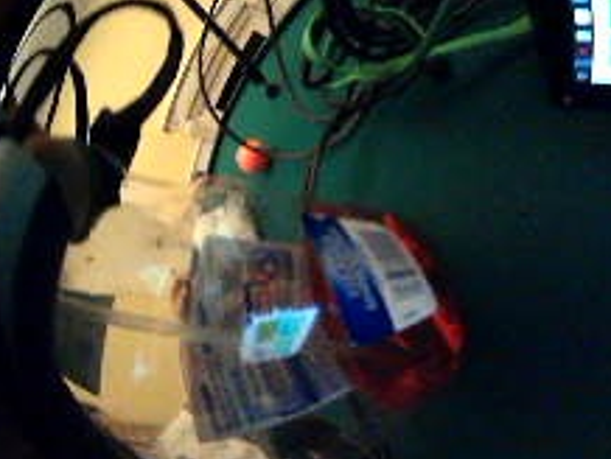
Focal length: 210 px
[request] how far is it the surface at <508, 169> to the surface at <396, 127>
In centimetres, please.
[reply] 9.3 centimetres.
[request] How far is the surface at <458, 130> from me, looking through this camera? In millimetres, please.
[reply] 104 millimetres.
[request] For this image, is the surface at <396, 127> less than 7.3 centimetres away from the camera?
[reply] No.
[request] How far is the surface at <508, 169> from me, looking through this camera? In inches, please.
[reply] 3.1 inches.
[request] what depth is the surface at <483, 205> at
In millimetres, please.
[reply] 94 millimetres.
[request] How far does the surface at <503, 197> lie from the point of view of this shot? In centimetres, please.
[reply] 8.4 centimetres.
